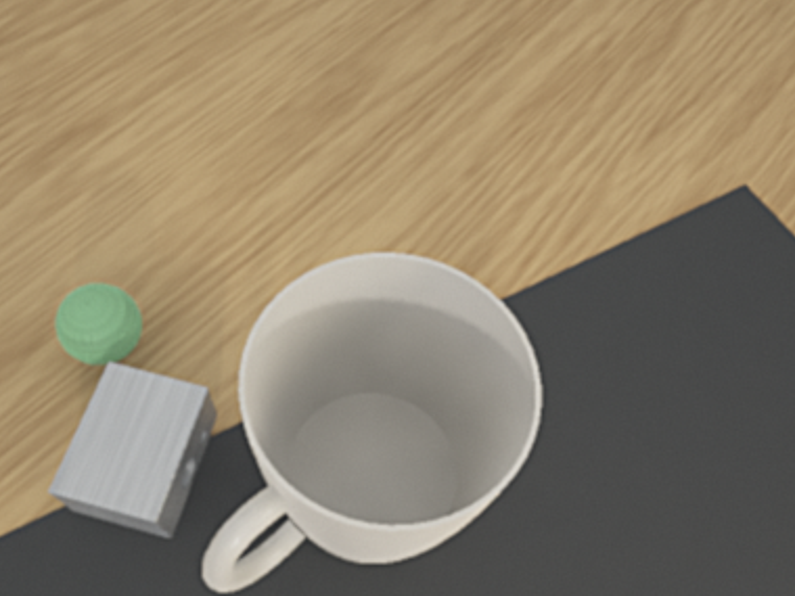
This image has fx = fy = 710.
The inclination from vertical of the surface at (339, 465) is 90°.
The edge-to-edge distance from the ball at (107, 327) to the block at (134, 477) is 10 mm.
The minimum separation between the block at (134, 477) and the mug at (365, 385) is 35 mm.
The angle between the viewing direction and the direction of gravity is 31°.
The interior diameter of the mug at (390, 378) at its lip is 96 mm.
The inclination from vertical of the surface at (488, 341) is 2°.
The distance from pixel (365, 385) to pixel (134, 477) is 113 mm.
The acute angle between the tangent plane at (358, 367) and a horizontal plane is 83°.
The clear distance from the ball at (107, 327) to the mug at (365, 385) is 86 mm.
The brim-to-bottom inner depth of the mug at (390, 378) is 106 mm.
